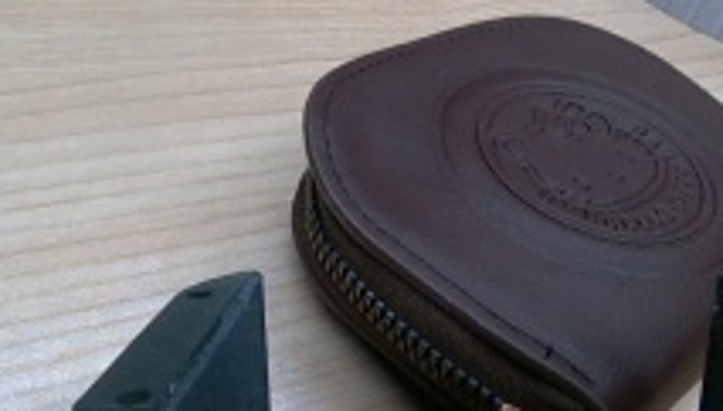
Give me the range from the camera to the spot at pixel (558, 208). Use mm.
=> 129 mm
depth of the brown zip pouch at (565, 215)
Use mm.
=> 128 mm
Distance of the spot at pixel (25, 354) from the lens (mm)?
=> 126 mm
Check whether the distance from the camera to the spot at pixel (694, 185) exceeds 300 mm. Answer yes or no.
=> no
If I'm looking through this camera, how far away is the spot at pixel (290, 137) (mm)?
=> 176 mm
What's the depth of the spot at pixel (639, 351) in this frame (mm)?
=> 110 mm
